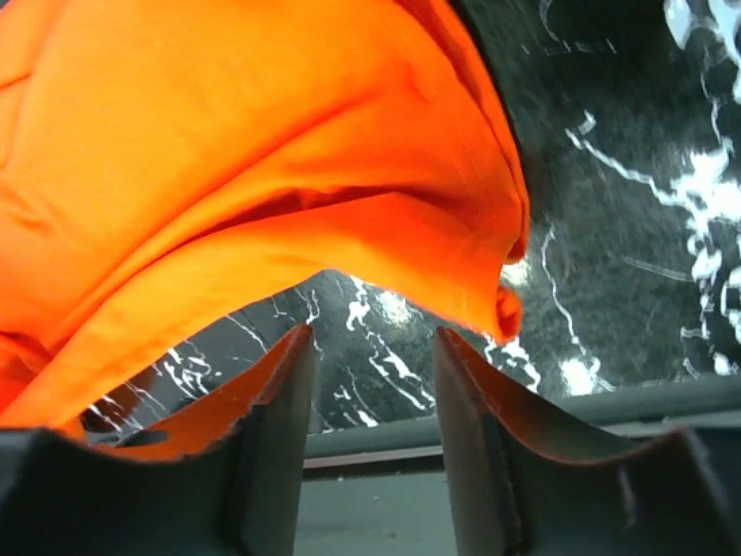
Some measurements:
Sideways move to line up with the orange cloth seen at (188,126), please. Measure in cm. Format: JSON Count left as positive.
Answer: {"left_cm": 8.6}
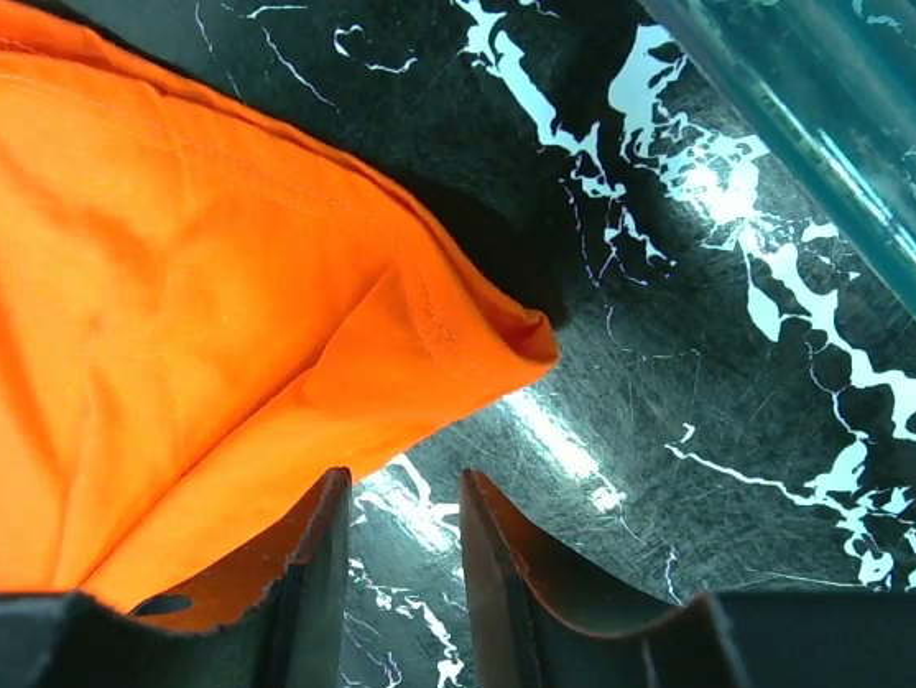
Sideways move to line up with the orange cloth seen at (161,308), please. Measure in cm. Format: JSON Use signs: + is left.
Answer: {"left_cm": 8.3}
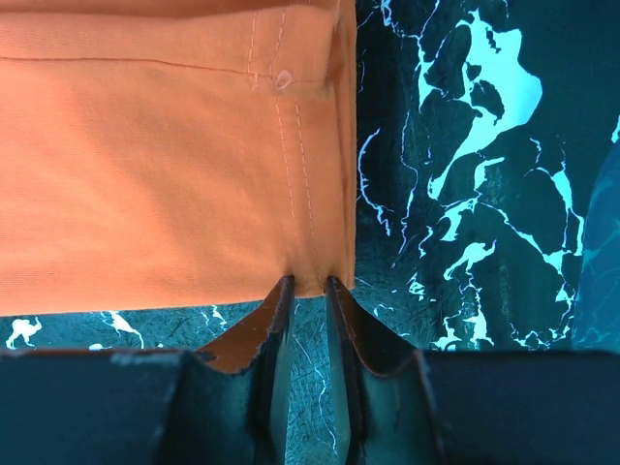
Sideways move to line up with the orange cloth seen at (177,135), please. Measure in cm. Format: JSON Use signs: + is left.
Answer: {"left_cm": 4.3}
